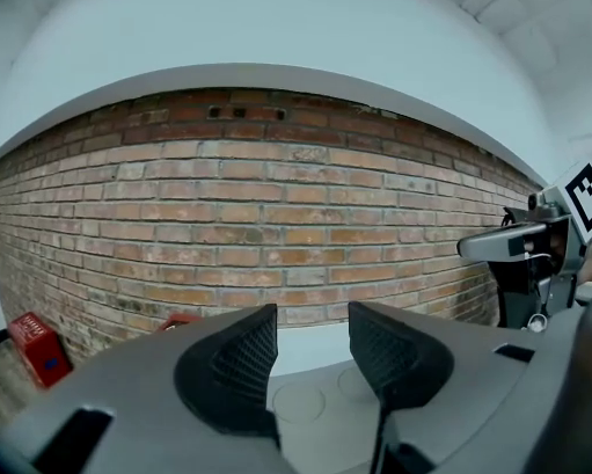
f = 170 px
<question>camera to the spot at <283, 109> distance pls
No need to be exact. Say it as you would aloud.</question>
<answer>four hundred twenty-nine millimetres</answer>
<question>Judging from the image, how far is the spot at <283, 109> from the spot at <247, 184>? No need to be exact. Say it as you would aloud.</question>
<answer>two hundred forty-five millimetres</answer>
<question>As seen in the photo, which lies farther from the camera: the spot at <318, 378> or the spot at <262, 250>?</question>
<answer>the spot at <262, 250></answer>
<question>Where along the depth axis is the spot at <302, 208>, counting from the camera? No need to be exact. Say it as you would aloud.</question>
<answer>four hundred sixty-four millimetres</answer>
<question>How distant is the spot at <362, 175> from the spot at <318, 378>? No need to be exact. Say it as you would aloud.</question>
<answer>five hundred three millimetres</answer>
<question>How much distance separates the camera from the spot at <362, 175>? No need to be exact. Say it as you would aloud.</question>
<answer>four hundred seventy-three millimetres</answer>
